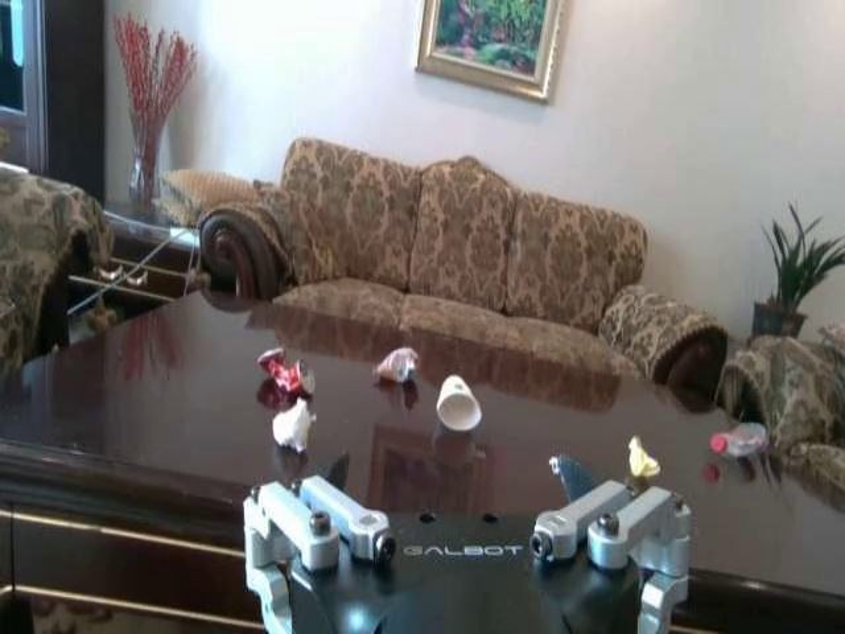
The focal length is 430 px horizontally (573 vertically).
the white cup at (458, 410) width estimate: 7.3cm
